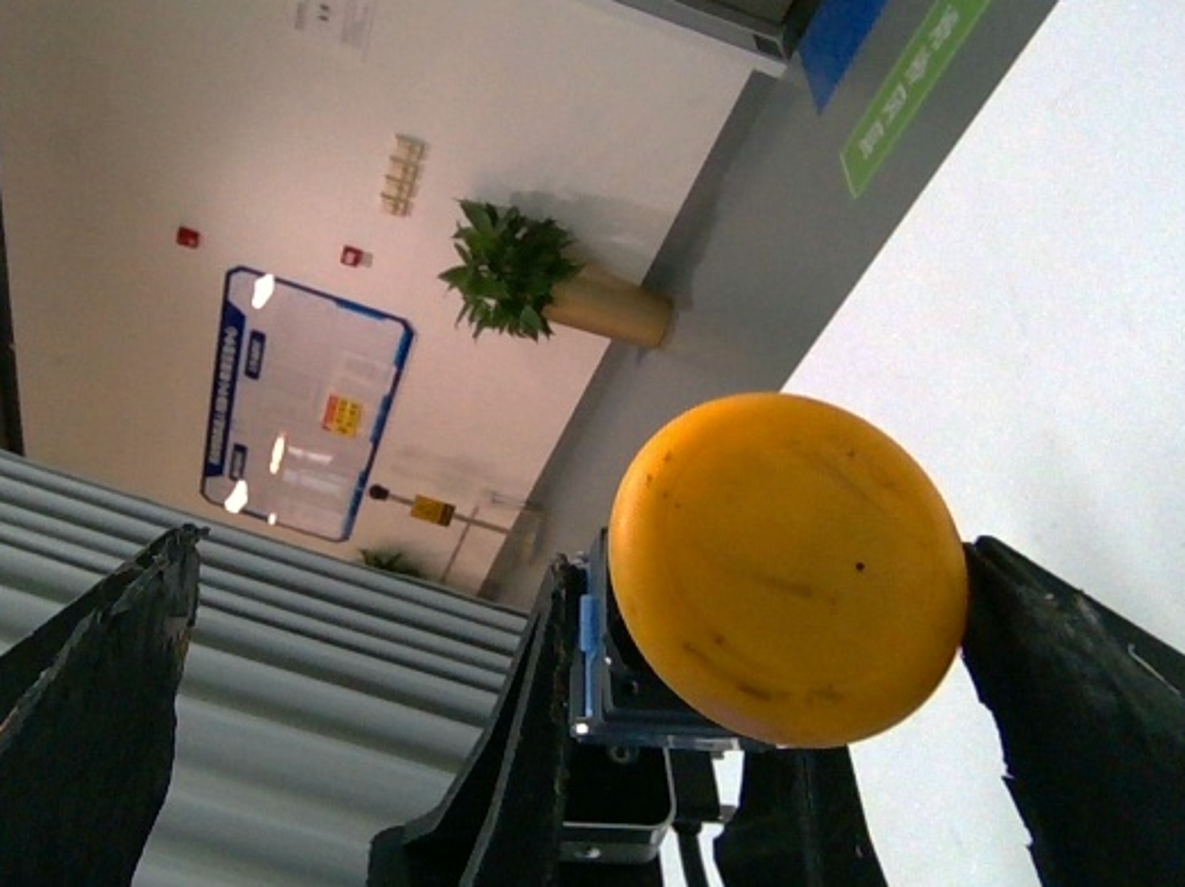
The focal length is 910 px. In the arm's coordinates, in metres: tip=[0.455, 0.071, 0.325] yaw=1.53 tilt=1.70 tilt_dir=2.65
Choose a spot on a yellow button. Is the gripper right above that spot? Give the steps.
Yellow button: at (793, 570)
Spot straight below the gripper: (602, 573)
Offset right in the image ~ 0.008 m
Offset up in the image ~ -0.012 m
Image right, in the arm's axes = (cos(yaw), sin(yaw)) = (cos(1.53), sin(1.53)) = (0.041, 0.999)
Image up, in the arm's axes = (-sin(yaw), cos(yaw)) = (-0.999, 0.041)
Move = offset right * image right + offset up * image up = 0.008 * (0.041, 0.999) + (-0.012) * (-0.999, 0.041) = (0.012, 0.008) m
Goal = tip + move = (0.455, 0.071) + (0.012, 0.008) = (0.467, 0.079) m
Distance to move = sqrt(0.012**2 + 0.008**2) = 0.014 m
Lined up (within 0.02 m)? 0.014 < 0.02, so yes
